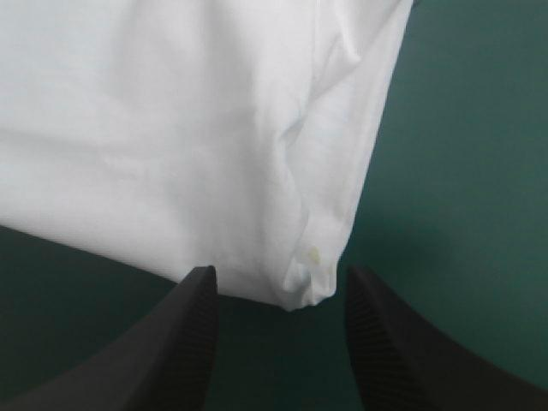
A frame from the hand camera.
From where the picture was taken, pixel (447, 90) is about 14.8 cm away.
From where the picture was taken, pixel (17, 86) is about 15.5 cm away.
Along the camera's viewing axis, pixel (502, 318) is 15.1 cm out.
